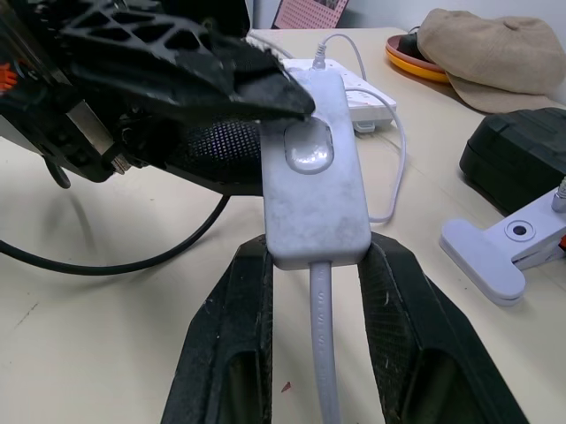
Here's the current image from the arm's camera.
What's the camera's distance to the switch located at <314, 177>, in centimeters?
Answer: 9.0 cm
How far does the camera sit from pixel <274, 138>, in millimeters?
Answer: 93 mm
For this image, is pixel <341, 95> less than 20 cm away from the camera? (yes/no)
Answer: yes
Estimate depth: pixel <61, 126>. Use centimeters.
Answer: 10.4 cm
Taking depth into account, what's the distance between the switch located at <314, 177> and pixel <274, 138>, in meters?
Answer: 0.015 m
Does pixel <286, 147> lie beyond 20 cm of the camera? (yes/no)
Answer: no
